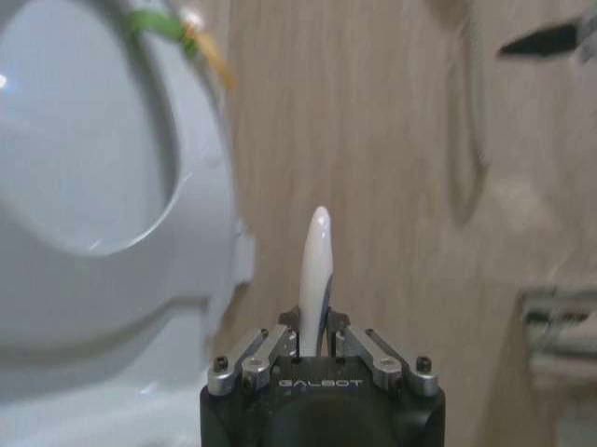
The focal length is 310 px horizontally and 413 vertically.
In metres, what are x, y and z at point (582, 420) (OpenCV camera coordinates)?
(0.359, 0.185, 0.381)

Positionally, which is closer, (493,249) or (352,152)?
(493,249)

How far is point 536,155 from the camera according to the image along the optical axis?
50.7 cm

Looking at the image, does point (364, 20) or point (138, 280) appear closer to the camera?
point (138, 280)

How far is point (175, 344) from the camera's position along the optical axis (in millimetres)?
376

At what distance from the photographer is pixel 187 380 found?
1.248ft

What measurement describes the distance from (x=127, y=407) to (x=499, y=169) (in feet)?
2.049

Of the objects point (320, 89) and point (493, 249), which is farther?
point (320, 89)

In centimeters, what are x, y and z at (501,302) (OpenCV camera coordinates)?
(34.8, 9.8, 51.8)

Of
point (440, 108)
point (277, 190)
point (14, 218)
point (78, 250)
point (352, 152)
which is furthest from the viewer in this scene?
point (277, 190)

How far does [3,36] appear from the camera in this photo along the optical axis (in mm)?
314

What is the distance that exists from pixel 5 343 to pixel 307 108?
66.4 cm

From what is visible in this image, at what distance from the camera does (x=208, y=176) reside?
0.418m

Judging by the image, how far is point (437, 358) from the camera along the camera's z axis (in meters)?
0.564

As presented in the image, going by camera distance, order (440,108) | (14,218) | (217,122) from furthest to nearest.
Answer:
(440,108)
(217,122)
(14,218)

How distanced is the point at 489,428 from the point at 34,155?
0.708 m

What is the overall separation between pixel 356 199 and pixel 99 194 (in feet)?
1.607

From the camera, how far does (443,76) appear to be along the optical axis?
1.970 feet

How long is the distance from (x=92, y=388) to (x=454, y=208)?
59.2cm

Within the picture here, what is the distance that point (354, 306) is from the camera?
2.165 ft

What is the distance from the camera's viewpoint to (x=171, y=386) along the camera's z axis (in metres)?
0.362

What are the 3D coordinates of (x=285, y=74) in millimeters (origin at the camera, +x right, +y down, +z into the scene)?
(-43, -319, 830)

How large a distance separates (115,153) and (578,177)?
2.256 ft
